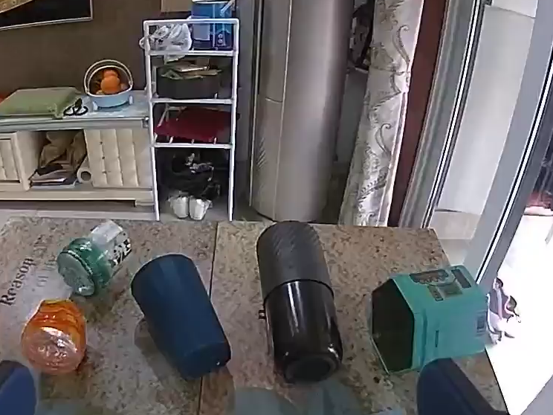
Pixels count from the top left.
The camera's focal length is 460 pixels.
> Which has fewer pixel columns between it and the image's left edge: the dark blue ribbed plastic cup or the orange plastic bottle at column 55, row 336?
the orange plastic bottle
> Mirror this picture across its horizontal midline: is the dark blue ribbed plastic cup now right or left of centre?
left
